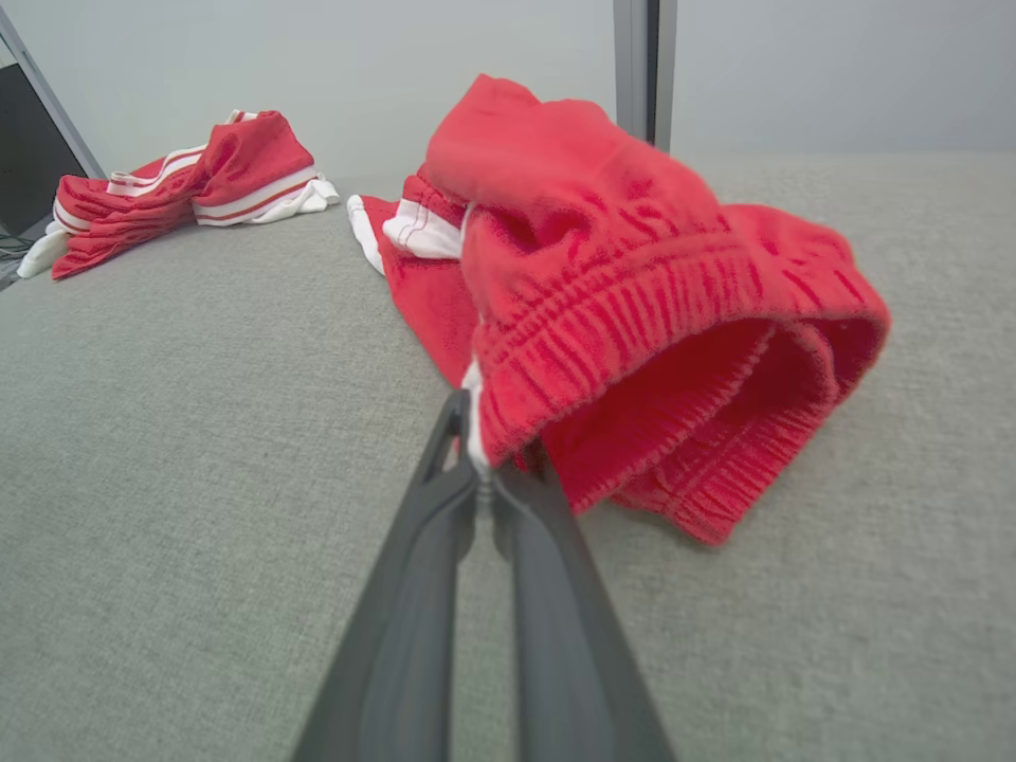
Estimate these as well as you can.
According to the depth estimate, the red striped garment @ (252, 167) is 375 mm from the camera.
